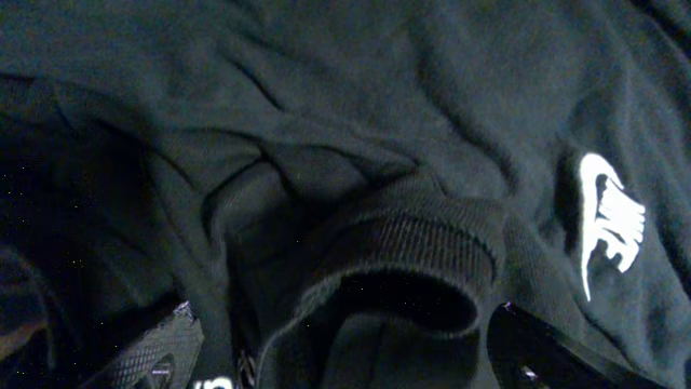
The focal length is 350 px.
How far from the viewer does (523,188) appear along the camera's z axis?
0.123m

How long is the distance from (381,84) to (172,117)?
0.073m

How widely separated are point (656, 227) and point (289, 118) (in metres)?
0.140

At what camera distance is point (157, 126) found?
11.3cm

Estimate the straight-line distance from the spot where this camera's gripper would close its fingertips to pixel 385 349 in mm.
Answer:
23

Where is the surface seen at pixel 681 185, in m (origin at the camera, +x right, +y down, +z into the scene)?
(0.134, -0.003, 0.137)

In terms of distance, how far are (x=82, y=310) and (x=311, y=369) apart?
0.064m

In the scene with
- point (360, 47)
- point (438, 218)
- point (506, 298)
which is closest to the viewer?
point (438, 218)

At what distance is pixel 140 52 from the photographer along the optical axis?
12.4 cm

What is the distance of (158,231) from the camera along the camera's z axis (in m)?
0.105

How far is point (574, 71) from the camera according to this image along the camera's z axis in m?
0.137

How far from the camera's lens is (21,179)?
10.9cm

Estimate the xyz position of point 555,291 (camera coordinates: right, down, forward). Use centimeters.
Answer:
(6.6, 3.0, 10.7)

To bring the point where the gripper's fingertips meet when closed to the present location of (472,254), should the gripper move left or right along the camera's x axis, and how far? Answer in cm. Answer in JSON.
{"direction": "right", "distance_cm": 2.7}

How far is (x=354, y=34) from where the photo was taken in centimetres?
12.9

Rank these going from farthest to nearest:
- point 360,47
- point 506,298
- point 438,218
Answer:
point 360,47
point 506,298
point 438,218

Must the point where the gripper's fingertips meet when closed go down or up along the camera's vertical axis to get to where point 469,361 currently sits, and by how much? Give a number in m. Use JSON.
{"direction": "down", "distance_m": 0.018}

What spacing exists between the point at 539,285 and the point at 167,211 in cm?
11.7

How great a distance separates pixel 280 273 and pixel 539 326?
0.073 m

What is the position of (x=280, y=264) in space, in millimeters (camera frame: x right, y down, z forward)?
(-20, 23, 113)

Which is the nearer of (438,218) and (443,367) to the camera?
(438,218)

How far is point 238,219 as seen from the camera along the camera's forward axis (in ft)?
0.370

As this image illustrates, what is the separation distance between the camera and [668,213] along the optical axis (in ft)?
0.432

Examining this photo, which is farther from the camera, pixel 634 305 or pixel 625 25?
pixel 625 25

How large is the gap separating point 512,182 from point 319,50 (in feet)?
0.276

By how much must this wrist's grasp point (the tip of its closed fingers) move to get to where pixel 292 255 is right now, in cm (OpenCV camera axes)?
(-1.6, -1.5, 1.8)

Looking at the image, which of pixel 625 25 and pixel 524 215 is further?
pixel 625 25
